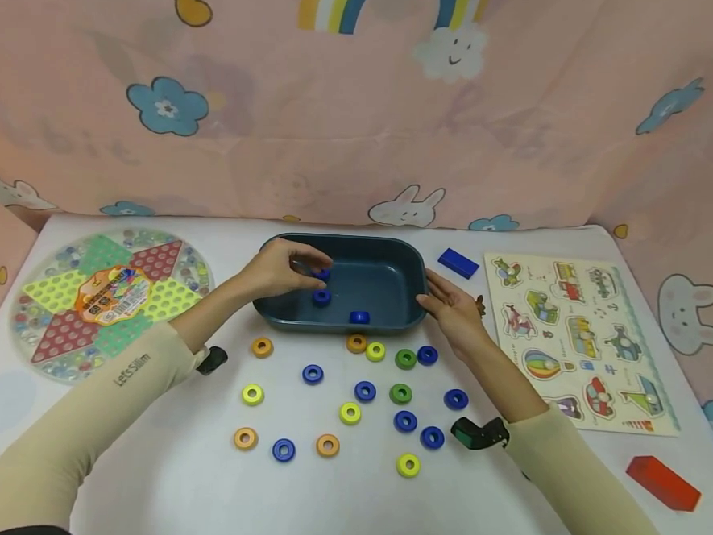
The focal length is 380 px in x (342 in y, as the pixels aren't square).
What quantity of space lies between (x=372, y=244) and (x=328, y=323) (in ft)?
0.552

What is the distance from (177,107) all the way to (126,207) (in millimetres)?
276

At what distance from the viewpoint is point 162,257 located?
1.915 feet

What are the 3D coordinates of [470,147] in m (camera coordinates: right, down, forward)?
(0.157, -0.186, 0.543)

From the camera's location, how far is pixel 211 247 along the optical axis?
60.4cm

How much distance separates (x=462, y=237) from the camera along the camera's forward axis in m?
0.693

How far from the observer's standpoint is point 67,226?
1.999 feet

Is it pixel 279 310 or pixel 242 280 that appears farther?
pixel 279 310

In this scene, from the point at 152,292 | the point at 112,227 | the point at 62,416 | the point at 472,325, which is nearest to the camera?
the point at 62,416

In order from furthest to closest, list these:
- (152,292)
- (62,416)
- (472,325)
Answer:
(152,292) > (472,325) > (62,416)

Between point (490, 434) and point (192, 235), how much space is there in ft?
1.754

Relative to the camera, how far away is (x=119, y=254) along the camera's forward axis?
58.1cm

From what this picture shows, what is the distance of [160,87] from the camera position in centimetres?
39.1

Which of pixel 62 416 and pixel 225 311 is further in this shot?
pixel 225 311

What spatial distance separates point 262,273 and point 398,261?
0.859ft

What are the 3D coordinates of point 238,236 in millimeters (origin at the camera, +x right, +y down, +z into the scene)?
(-196, -57, 617)

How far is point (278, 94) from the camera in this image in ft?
1.338

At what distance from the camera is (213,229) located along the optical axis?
634 millimetres

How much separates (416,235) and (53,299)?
1.903 feet

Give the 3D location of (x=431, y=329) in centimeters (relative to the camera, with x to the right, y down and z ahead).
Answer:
(11.3, 10.5, 59.0)

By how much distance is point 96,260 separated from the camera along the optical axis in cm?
57.1

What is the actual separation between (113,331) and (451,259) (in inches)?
21.04

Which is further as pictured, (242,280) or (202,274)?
(202,274)
